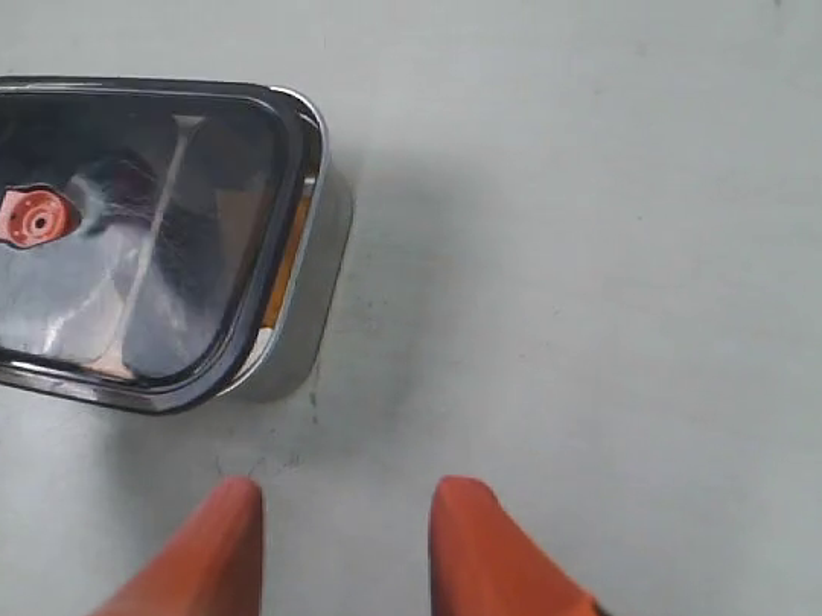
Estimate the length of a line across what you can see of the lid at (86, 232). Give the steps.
Real size ≈ 14.4 cm
Edge pixels: (54, 391), (118, 80)
Apparent size = √((118 - 54)² + (391 - 80)²) = 318 px
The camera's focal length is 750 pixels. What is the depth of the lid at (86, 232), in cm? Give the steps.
Depth = focal length × real size / apparent size = 750 × 14.4 / 318 = 34.0 cm
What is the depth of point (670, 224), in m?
0.322
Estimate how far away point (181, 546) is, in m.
0.092
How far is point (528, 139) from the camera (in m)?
0.359
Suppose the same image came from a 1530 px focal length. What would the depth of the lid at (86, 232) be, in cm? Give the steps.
Depth = focal length × real size / apparent size = 1530 × 14.4 / 318 = 69.3 cm
